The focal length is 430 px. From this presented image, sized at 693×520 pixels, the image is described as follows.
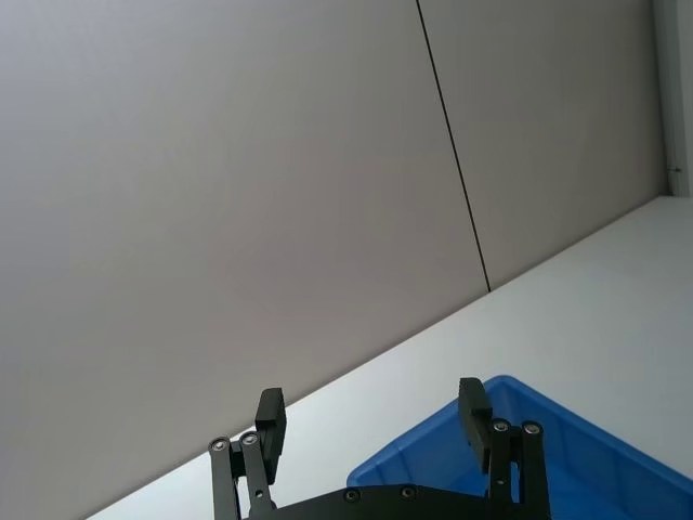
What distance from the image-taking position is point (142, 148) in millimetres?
473

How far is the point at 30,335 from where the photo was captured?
0.460 m

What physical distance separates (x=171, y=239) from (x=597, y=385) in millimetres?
496

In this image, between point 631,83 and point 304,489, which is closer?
point 304,489

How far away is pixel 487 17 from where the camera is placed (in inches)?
24.12

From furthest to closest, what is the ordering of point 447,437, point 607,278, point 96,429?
1. point 607,278
2. point 96,429
3. point 447,437

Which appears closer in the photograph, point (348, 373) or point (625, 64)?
point (348, 373)

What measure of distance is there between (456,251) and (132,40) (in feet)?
1.660

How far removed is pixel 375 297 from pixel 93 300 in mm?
357

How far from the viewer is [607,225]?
30.66 inches

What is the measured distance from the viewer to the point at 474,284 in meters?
0.691

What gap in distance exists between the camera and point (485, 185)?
2.180 ft

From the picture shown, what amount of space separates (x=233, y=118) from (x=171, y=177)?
100 millimetres

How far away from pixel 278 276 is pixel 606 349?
0.402 meters

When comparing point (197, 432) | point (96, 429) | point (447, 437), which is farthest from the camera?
point (197, 432)

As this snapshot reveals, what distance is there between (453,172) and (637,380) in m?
0.353

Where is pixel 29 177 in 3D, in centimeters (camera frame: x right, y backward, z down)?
(-33.0, -43.7, -7.9)

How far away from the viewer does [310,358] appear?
59.7cm

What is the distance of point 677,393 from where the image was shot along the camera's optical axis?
0.399 meters

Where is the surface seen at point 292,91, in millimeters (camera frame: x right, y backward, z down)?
(-69, -527, -200)

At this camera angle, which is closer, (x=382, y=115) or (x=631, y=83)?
(x=382, y=115)

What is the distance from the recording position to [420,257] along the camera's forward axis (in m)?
0.642

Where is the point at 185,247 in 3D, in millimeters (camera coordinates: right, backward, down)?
(-194, -509, -7)
